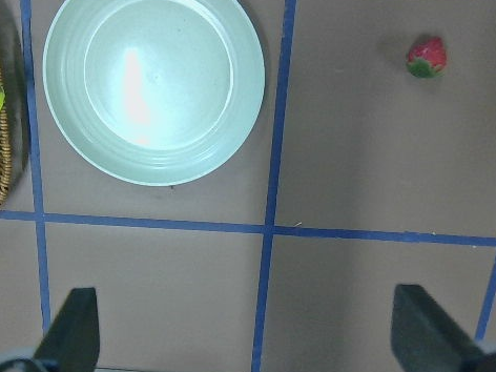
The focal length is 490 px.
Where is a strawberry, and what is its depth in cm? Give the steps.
Pixel: (426, 61)
Endpoints: (420, 44), (434, 76)
Apparent size = sqrt((434 - 420)^2 + (76 - 44)^2) = 35 px
Real size ≈ 3.0 cm
Depth = focal length * real size / apparent size = 490 * 3.0 / 35 = 42.0 cm
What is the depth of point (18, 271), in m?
0.53
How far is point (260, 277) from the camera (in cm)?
52.2
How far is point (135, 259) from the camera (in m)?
0.52
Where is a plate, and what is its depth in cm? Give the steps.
Pixel: (152, 66)
Endpoints: (43, 72), (264, 72)
Apparent size = 264 - 43 = 221 px
Real size ≈ 19.6 cm
Depth = focal length * real size / apparent size = 490 * 19.6 / 221 = 43.5 cm
